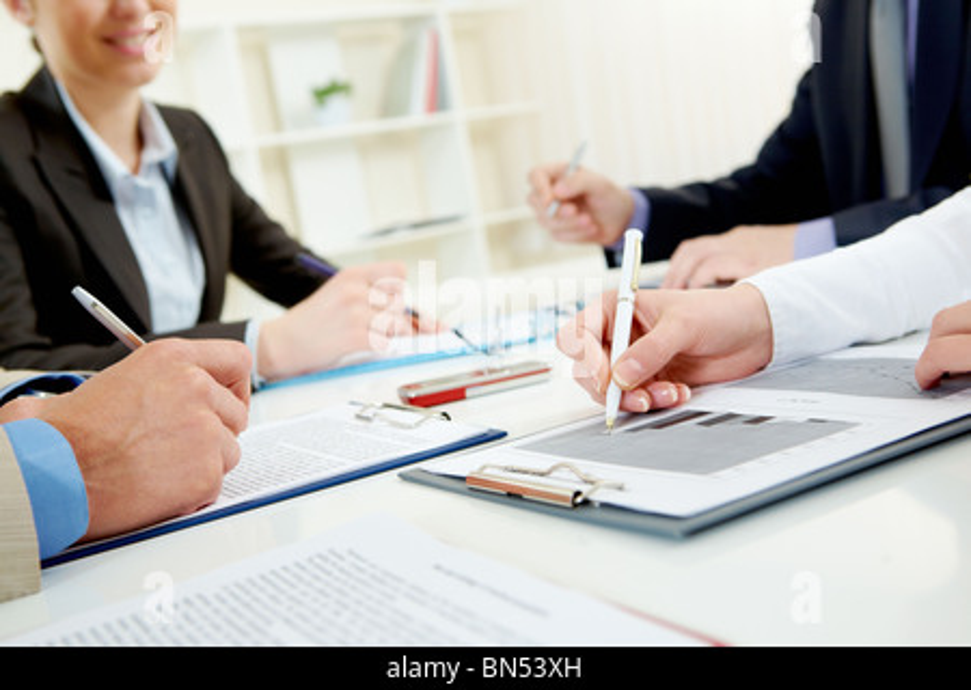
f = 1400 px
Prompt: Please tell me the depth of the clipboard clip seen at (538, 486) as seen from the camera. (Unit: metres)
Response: 0.809

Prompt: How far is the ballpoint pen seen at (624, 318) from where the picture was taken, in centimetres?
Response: 97.5

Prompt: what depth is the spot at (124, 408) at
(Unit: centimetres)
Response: 89.4

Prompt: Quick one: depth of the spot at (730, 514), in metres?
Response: 0.739

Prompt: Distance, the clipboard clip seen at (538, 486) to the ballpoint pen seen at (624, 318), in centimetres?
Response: 20.5

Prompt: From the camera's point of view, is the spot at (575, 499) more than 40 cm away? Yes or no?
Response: yes

